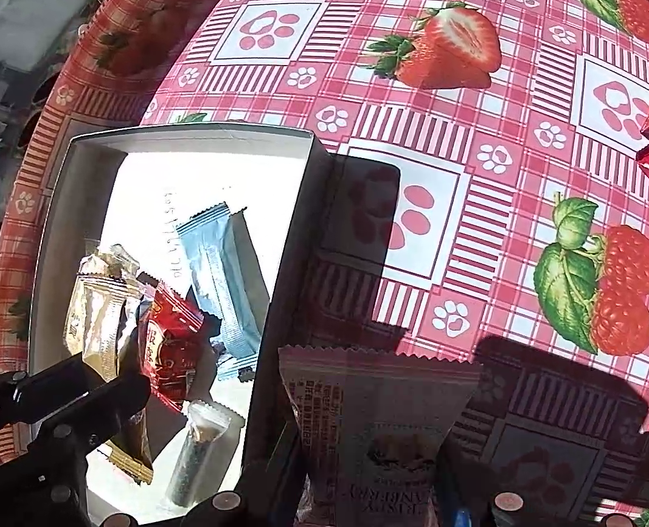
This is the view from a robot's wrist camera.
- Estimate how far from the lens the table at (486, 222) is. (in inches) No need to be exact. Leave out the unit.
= 7
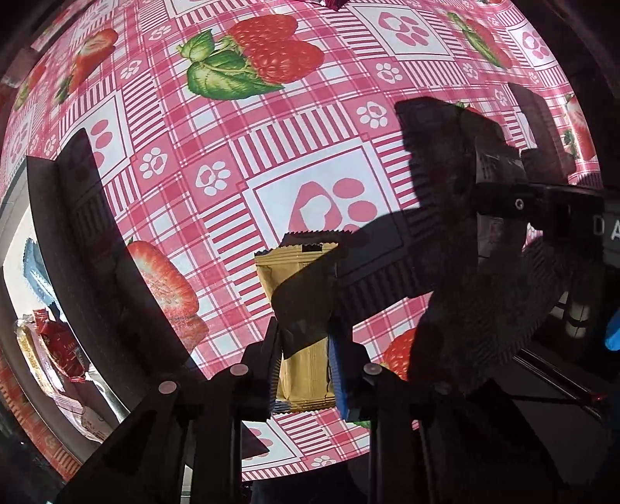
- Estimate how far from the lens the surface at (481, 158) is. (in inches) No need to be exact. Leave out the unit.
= 5
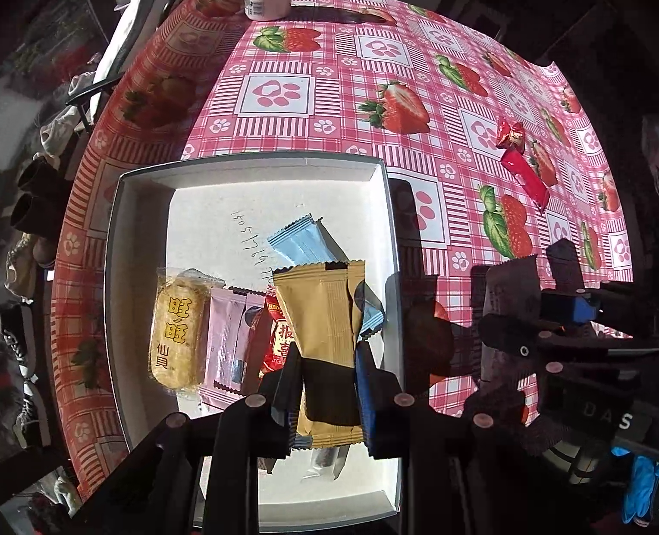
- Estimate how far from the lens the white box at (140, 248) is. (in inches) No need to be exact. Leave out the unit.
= 7
